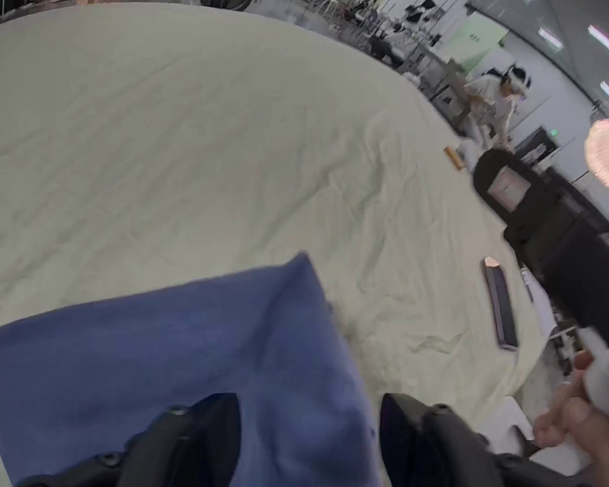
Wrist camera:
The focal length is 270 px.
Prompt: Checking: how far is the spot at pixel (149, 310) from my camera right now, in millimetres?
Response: 158 millimetres.

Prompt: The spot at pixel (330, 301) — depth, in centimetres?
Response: 23.2 centimetres.

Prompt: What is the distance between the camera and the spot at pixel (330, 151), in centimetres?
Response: 34.7 centimetres.

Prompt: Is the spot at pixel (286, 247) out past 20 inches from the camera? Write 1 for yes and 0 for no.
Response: 0

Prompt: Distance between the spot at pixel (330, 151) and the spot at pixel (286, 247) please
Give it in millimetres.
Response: 176 millimetres.

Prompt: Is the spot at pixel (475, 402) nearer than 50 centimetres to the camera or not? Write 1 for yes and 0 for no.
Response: 1

